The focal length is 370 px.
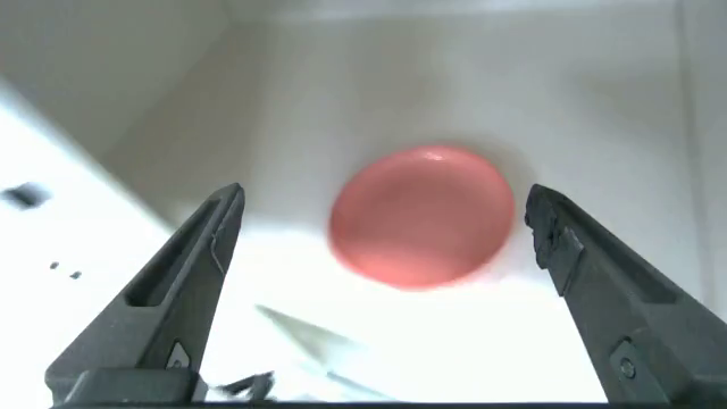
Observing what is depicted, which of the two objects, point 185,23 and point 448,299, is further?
point 185,23

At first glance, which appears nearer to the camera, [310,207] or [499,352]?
[499,352]

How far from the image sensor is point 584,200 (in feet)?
1.009

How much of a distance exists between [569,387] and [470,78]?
325 mm

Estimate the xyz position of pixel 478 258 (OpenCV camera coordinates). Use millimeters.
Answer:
(96, 44, 303)

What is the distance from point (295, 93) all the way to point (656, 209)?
0.418 m

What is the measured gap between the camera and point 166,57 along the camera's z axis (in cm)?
58.6

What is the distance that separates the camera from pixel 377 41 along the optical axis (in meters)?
0.514

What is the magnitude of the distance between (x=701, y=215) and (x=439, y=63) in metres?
0.305

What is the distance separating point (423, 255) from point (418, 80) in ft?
0.768

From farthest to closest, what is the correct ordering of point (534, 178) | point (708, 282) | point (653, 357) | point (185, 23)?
point (185, 23)
point (534, 178)
point (708, 282)
point (653, 357)

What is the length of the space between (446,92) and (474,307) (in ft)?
0.829

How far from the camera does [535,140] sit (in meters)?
0.355

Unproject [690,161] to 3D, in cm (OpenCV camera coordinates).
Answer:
(26.8, -3.5, 29.6)

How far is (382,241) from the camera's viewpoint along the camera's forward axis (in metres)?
0.338

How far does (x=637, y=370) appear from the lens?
7.2cm

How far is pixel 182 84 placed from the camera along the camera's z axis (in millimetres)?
609

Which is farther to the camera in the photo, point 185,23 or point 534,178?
point 185,23

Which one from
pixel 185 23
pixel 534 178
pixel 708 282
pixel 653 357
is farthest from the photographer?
pixel 185 23

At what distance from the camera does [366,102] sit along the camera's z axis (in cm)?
44.9

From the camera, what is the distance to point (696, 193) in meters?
0.278

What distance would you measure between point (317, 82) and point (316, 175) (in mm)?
165

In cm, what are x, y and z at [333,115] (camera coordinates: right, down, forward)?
(-3.6, -11.1, 45.4)
